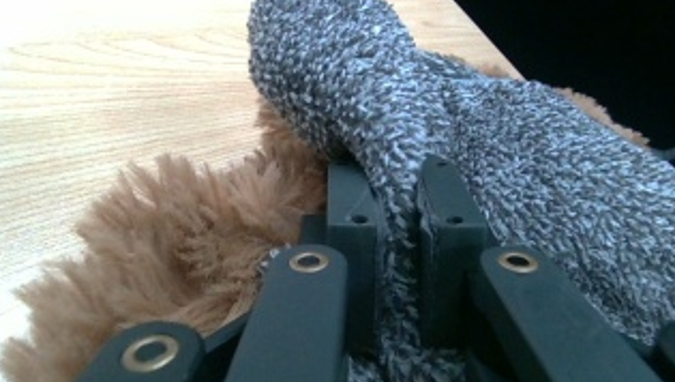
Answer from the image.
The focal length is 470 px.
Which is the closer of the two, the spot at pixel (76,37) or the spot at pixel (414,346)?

The spot at pixel (414,346)

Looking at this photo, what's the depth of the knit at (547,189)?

10.8 cm

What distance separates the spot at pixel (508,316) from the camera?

6.3 cm

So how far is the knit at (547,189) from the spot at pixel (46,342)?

14.1 cm

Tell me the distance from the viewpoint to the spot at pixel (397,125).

10.2 cm

